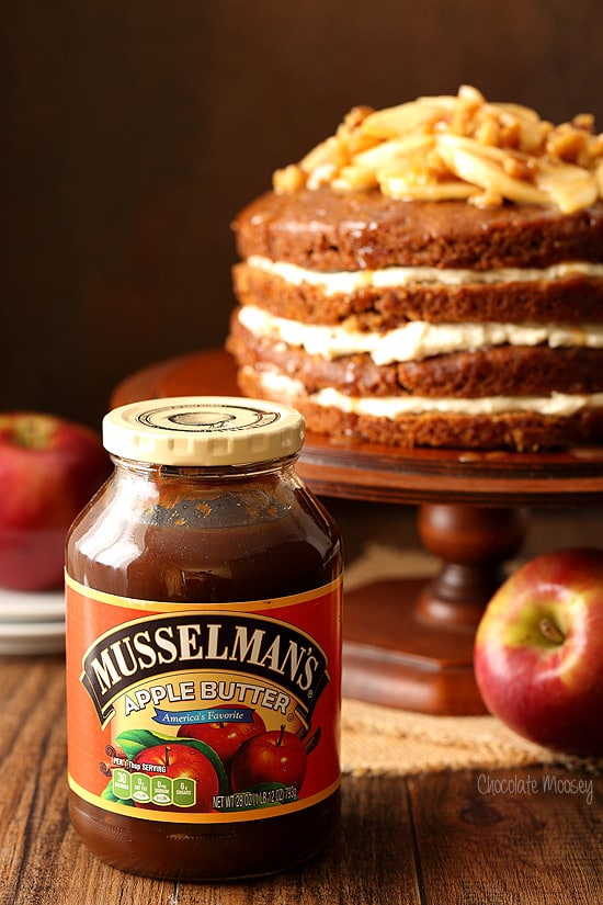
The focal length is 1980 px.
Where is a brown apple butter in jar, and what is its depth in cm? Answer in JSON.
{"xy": [204, 644], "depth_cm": 66.9}
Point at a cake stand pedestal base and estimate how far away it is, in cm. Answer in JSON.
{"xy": [431, 614], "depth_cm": 93.2}
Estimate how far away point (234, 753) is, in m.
0.67
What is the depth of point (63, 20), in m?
1.18
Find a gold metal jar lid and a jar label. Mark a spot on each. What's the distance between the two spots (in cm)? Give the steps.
Gold metal jar lid: at (204, 431), depth ≈ 67.0 cm
Jar label: at (204, 704), depth ≈ 67.1 cm
Gap across the image ≈ 9.2 cm
Depth gap = 67.1 - 67.0 = 0.1 cm
Straight-line distance = sqrt(gap across the image^2 + depth gap^2) = sqrt(9.2^2 + 0.1^2) = 9.2 cm
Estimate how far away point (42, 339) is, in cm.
124.0
